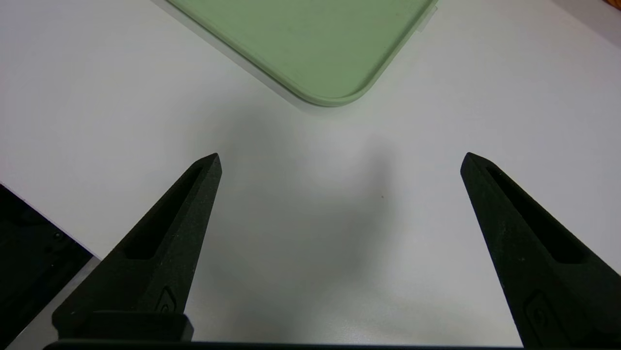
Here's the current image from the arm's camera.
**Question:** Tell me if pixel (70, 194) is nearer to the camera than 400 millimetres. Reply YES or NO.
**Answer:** YES

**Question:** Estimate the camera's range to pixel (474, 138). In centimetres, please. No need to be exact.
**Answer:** Pixel (474, 138) is at a depth of 22 centimetres.

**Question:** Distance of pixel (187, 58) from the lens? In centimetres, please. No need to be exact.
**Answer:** Relative to the camera, pixel (187, 58) sits at a depth of 20 centimetres.

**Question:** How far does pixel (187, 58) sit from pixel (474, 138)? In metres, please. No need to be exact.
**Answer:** Measured in 3D, the distance from pixel (474, 138) to pixel (187, 58) is 0.20 metres.

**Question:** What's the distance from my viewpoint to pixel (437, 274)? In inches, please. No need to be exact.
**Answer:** Pixel (437, 274) has a depth from the camera of 8 inches.

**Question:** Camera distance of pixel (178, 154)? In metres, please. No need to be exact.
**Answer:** From where the picture was taken, pixel (178, 154) is about 0.19 metres away.

